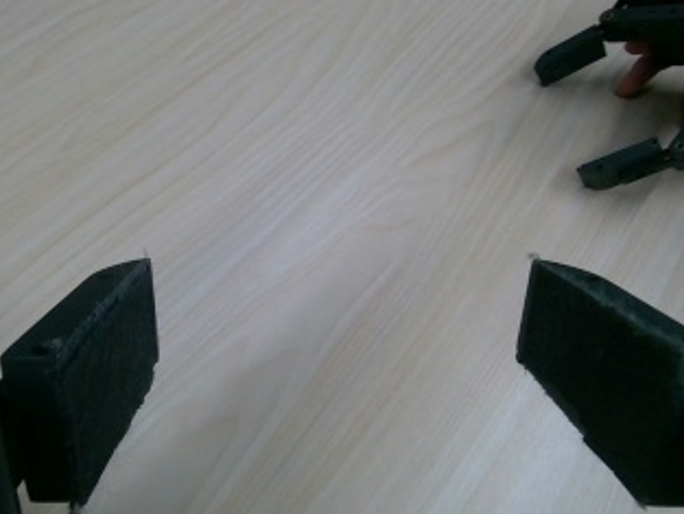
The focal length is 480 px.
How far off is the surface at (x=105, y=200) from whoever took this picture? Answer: ~25.4 cm
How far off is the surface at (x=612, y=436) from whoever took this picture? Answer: ~7.6 cm
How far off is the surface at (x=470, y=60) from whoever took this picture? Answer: ~34.3 cm
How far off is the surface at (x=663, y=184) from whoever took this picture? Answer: ~30.9 cm
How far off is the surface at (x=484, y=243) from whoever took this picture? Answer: ~27.2 cm
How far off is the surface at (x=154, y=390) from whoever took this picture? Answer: ~21.2 cm
